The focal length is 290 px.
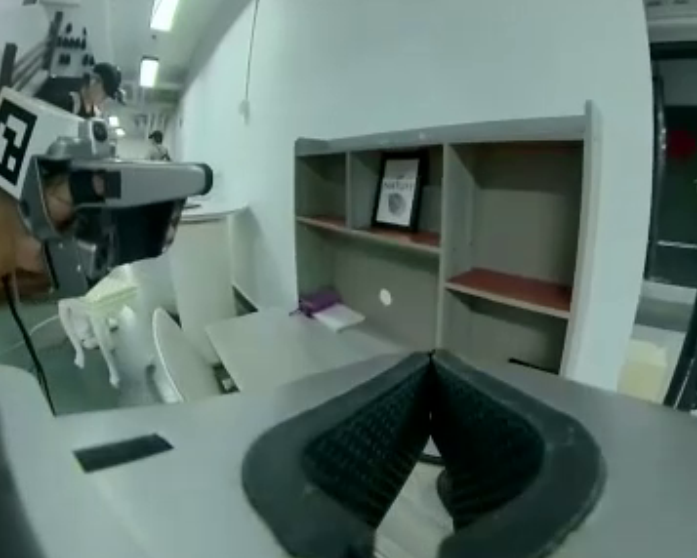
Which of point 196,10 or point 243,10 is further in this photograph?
point 196,10

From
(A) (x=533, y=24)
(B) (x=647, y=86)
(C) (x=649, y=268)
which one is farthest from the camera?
(C) (x=649, y=268)

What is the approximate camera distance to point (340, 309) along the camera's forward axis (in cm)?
110.8

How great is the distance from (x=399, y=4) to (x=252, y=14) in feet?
5.07

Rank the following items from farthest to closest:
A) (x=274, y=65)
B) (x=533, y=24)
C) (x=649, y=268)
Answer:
1. (x=649, y=268)
2. (x=274, y=65)
3. (x=533, y=24)

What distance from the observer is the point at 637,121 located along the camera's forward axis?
292 millimetres

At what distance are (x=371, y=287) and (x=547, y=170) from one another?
0.65 m

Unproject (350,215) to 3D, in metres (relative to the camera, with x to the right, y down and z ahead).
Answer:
(0.002, -0.167, 0.784)

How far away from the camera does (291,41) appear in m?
1.15

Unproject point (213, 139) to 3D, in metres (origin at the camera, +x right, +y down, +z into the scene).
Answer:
(-1.206, -1.120, 2.359)

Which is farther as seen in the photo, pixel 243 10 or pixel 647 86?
pixel 243 10

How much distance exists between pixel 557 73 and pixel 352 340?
2.878 ft

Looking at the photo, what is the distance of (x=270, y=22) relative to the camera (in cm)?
132.3

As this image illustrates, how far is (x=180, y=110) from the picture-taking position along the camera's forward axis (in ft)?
12.69

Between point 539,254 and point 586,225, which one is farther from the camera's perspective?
point 539,254

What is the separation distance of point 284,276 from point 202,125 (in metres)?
2.24

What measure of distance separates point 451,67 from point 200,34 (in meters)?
3.70

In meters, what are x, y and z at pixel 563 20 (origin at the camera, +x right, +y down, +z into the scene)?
(0.388, -0.487, 0.323)

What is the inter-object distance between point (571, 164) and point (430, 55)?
0.46 metres

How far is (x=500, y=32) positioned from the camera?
431 millimetres

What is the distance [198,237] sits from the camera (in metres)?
1.36

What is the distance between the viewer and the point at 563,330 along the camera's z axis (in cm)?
50.2

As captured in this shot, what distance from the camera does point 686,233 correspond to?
1.65 m
